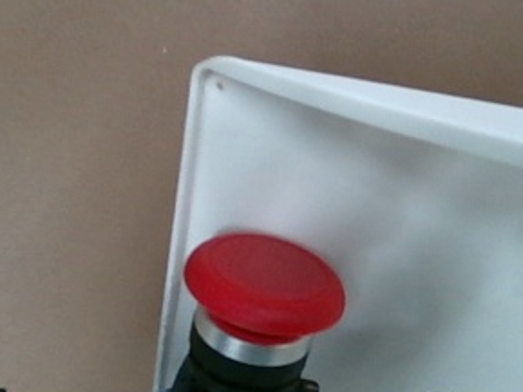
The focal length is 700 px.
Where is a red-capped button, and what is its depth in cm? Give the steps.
Pixel: (259, 286)
Endpoints: (190, 289), (342, 289)
Size in the image = 342 - 190 = 152 px
Physical size ≈ 3.5 cm
Distance from the camera = focal length · physical size / size in the image = 700 · 3.5 / 152 = 16.1 cm
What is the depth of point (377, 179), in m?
0.167
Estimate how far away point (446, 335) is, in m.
0.178
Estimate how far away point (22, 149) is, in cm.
33.9
